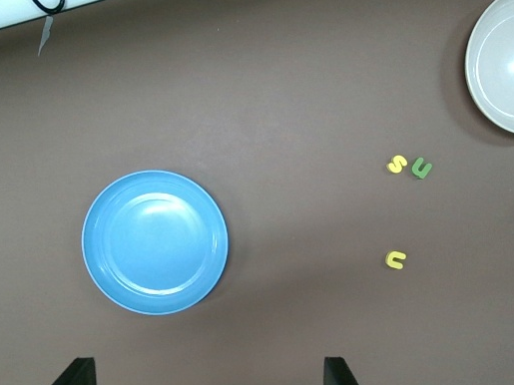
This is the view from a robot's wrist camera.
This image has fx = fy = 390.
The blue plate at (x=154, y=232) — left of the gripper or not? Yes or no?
Yes.
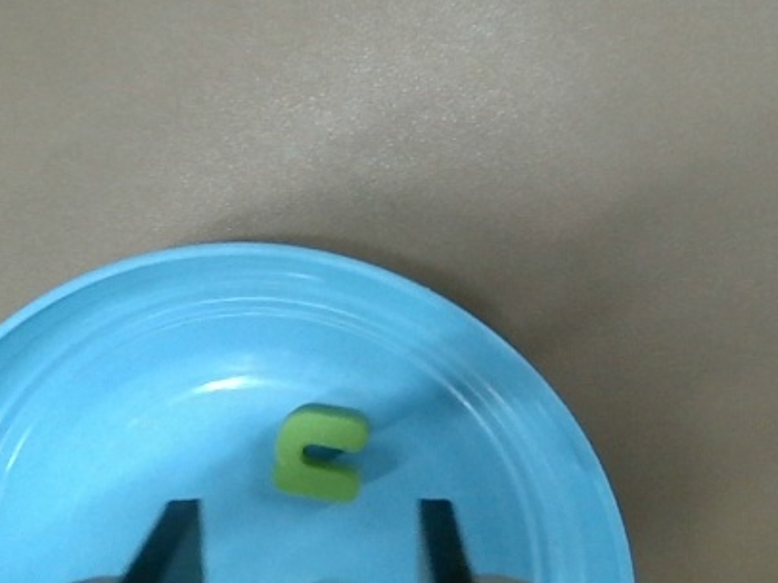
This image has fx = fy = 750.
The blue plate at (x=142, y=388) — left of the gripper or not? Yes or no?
Yes.
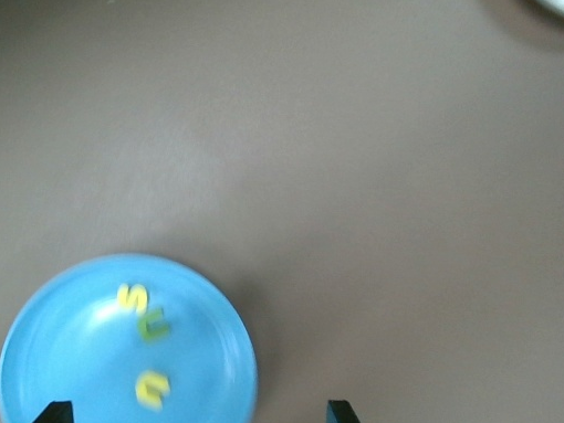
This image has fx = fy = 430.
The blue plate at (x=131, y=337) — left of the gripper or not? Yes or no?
Yes.
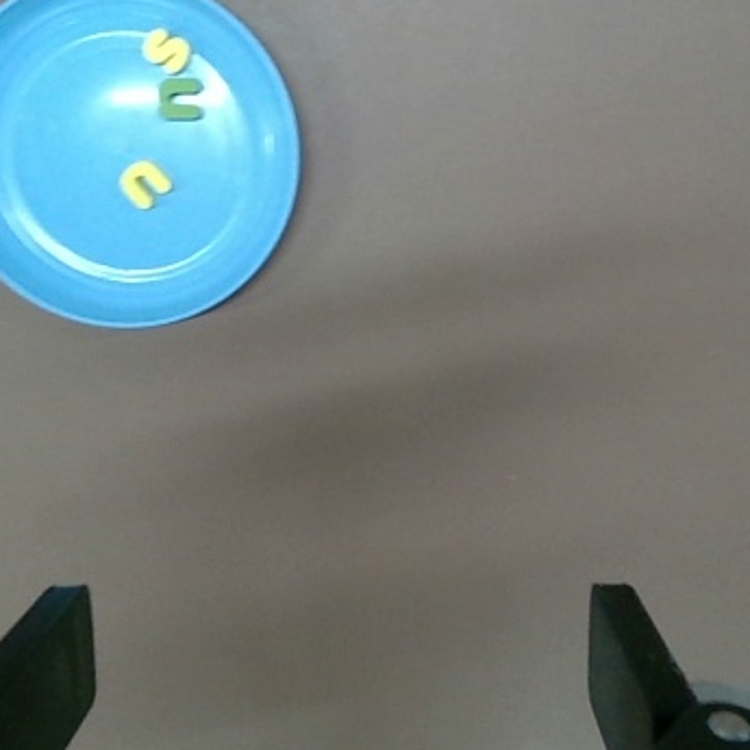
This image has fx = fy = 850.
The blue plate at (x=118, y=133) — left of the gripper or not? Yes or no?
Yes.
